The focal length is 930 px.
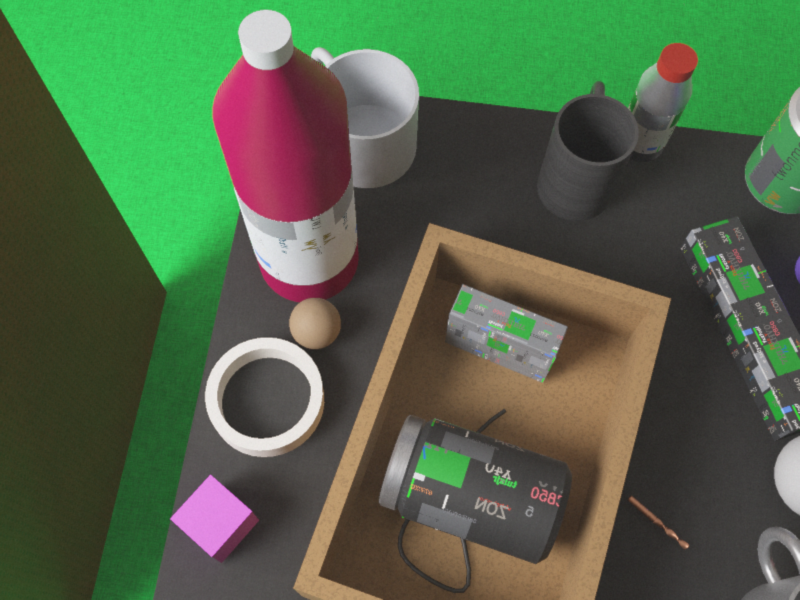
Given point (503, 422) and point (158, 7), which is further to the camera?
point (158, 7)

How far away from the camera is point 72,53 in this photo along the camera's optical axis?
1.681 metres

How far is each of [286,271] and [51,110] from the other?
0.422m

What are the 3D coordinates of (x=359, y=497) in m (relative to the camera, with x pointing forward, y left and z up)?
(0.740, 0.032, -0.158)

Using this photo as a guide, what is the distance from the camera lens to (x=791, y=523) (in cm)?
73.8

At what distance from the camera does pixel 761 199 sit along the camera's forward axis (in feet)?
2.746

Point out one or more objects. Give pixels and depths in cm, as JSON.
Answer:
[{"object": "bottle", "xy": [289, 161], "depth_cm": 58.7}, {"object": "mug", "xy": [591, 140], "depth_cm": 82.9}]

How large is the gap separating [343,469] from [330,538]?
5.0cm

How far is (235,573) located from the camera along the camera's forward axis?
72.0 cm

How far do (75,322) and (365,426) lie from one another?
0.591m

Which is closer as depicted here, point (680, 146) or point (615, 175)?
point (615, 175)

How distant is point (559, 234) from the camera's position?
32.75 inches

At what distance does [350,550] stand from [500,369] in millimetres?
193

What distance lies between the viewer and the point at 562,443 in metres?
0.757

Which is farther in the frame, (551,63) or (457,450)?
(551,63)

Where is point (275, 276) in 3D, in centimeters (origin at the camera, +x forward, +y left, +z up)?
(76.7, 10.3, 1.9)

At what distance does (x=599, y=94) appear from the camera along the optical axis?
2.530 ft

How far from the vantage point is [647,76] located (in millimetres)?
778
